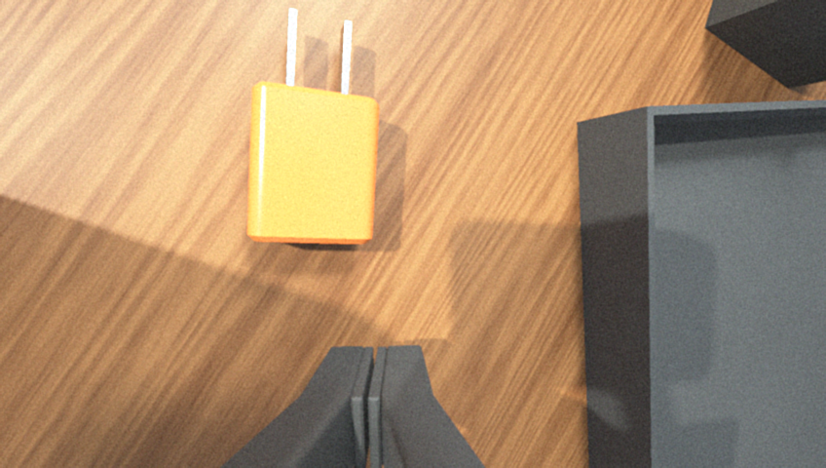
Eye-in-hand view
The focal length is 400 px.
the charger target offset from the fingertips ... Left 1.3cm, up 5.6cm, back 0.5cm.
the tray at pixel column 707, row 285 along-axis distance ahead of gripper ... 6.1cm.
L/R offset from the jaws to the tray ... Right 13.0cm.
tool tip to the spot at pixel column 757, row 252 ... 17.5cm.
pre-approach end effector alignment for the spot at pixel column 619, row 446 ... Right 8.1cm, down 4.1cm.
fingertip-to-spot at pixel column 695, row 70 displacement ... Right 11.9cm, up 9.0cm, forward 6.5cm.
